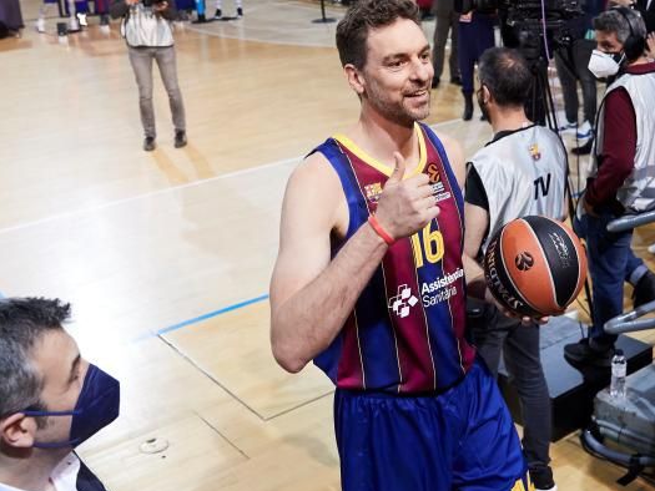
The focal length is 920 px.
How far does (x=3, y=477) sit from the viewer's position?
1.96m

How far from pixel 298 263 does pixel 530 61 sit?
3240mm

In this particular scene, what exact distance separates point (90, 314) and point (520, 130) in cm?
340

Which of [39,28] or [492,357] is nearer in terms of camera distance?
[492,357]

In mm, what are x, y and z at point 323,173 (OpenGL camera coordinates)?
(-9, 199, -2543)

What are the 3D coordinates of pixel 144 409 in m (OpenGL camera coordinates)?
(-0.97, -0.87, -5.02)

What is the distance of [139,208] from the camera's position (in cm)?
788

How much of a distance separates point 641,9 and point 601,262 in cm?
454

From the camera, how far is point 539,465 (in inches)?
155

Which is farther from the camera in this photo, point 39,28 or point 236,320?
point 39,28

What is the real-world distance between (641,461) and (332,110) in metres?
7.04

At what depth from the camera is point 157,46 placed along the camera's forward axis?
9.02 metres

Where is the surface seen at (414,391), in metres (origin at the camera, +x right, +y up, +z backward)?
(0.25, -0.42, -2.66)

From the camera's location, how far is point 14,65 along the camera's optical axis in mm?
14111

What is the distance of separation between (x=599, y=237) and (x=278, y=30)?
11659 millimetres

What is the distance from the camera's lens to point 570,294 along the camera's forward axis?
9.60 feet

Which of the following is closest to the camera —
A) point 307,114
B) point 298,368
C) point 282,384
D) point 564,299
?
point 298,368

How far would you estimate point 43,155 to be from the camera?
9561mm

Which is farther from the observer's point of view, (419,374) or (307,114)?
(307,114)

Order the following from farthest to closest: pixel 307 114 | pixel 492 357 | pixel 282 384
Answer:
pixel 307 114 > pixel 282 384 > pixel 492 357

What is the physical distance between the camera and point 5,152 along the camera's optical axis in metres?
9.75

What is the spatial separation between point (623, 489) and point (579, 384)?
624 millimetres

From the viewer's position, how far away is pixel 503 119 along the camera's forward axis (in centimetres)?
380
